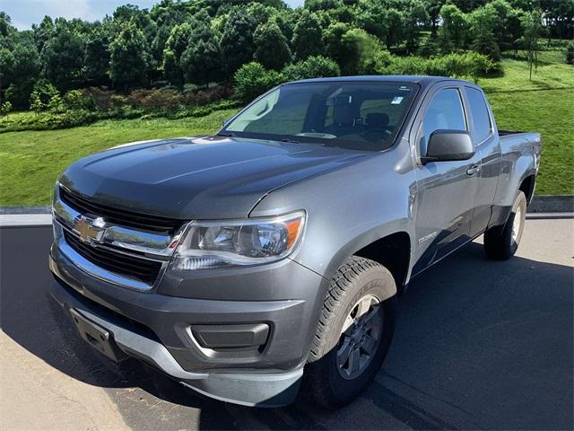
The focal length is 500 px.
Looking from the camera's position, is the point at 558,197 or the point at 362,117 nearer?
the point at 362,117

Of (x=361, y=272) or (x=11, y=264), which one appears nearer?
(x=361, y=272)

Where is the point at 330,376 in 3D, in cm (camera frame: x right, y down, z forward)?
(22, 82, 253)

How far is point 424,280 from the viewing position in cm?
487

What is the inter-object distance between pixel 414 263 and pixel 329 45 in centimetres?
3552

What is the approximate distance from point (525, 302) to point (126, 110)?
31.8 metres

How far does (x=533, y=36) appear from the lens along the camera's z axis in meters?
32.6

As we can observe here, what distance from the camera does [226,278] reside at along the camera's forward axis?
2.13m

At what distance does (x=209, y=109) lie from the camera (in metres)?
30.5

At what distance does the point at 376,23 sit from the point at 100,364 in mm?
43303

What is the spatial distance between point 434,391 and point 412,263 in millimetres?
771

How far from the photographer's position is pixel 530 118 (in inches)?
888

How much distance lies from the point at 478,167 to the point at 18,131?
3200 cm

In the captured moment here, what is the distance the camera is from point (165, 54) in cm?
4109

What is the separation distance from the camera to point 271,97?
4266 millimetres

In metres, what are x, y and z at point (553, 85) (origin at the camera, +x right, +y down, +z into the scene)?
(15.56, -7.56, 28.94)

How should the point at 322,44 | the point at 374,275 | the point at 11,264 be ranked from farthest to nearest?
the point at 322,44 → the point at 11,264 → the point at 374,275

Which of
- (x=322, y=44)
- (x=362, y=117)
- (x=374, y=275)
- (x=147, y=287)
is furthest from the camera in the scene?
(x=322, y=44)

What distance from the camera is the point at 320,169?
2588 mm

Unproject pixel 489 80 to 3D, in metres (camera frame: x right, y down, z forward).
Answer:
(12.67, -8.46, 31.09)

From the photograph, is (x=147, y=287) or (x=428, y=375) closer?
(x=147, y=287)

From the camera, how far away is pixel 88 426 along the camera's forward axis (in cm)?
261

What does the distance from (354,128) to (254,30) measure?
130ft
